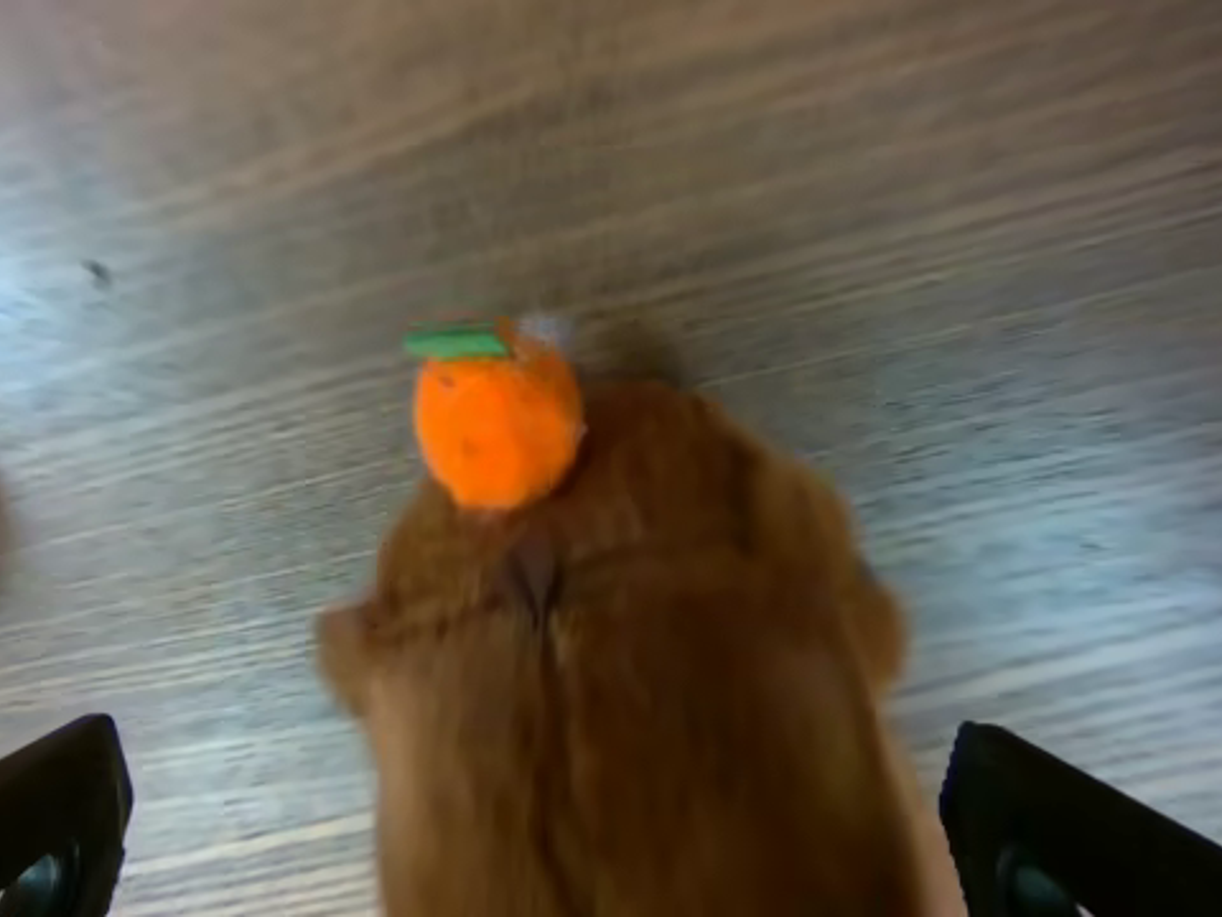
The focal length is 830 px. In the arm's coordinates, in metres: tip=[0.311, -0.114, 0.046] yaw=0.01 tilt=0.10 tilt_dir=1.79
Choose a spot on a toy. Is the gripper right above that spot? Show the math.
Toy: at (627, 689)
Where the gripper would land: (540, 759)
Gap right in the picture ≈ 0.009 m
Gap up in the picture ≈ 0.012 m
Picture right, in the arm's axes = (cos(yaw), sin(yaw)) = (cos(0.01), sin(0.01)) = (1.000, 0.010)
Picture up, in the arm's axes = (-sin(yaw), cos(yaw)) = (-0.010, 1.000)
Move = gap right × picture right + gap up × picture up = 0.009 × (1.000, 0.010) + 0.012 × (-0.010, 1.000) = (0.009, 0.012) m
New position = tip + move = (0.311, -0.114) + (0.009, 0.012) = (0.320, -0.102) m
Length of the move = √(0.009² + 0.012²) = 0.015 m
Lined up (within 0.02 m)? 0.015 < 0.02, so yes
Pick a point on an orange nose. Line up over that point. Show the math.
Orange nose: at (495, 429)
Where the gripper would land: (540, 759)
Gap right in the picture ≈ -0.006 m
Gap up in the picture ≈ 0.036 m
Picture right, in the arm's axes = (cos(yaw), sin(yaw)) = (cos(0.01), sin(0.01)) = (1.000, 0.010)
Picture up, in the arm's axes = (-sin(yaw), cos(yaw)) = (-0.010, 1.000)
Move = gap right × picture right + gap up × picture up = -0.006 × (1.000, 0.010) + 0.036 × (-0.010, 1.000) = (-0.006, 0.036) m
New position = tip + move = (0.311, -0.114) + (-0.006, 0.036) = (0.305, -0.078) m
Length of the move = √((-0.006)² + 0.036²) = 0.036 m
Lined up before moving (within 0.02 m)? 0.036 ≥ 0.02, so no
